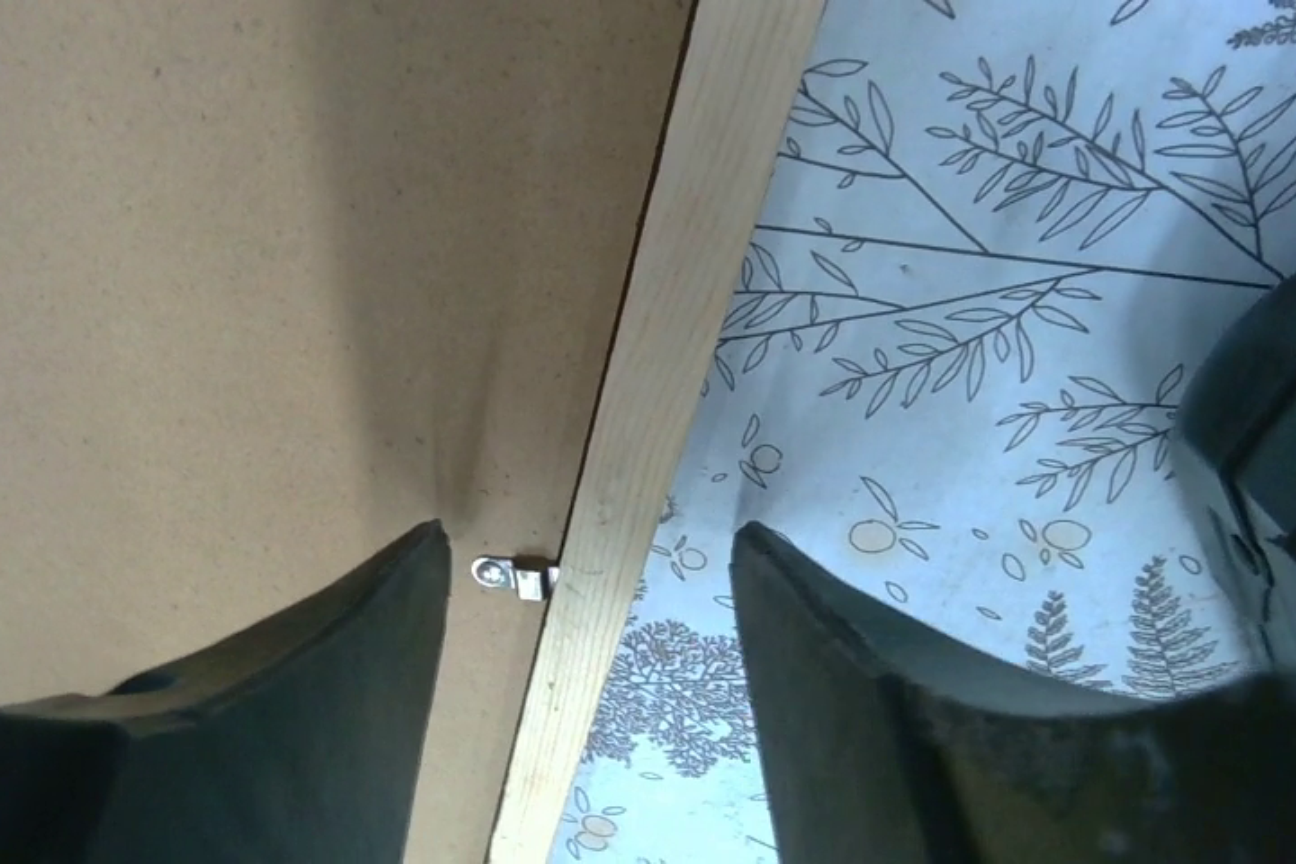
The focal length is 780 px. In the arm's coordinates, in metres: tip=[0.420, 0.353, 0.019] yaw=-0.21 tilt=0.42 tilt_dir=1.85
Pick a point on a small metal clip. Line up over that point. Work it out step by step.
Small metal clip: at (530, 576)
Where the gripper would land: (587, 536)
Error right in the image ≈ -0.012 m
Error up in the image ≈ -0.014 m
Image right, in the arm's axes = (cos(yaw), sin(yaw)) = (cos(-0.21), sin(-0.21)) = (0.978, -0.208)
Image up, in the arm's axes = (-sin(yaw), cos(yaw)) = (0.208, 0.978)
Move = error right * image right + error up * image up = -0.012 * (0.978, -0.208) + (-0.014) * (0.208, 0.978) = (-0.015, -0.011) m
Target = tip + move = (0.420, 0.353) + (-0.015, -0.011) = (0.405, 0.342) m
Distance to move = sqrt((-0.015)^2 + (-0.011)^2) = 0.019 m
Already lined up (within 0.02 m)? 0.019 < 0.02, so yes
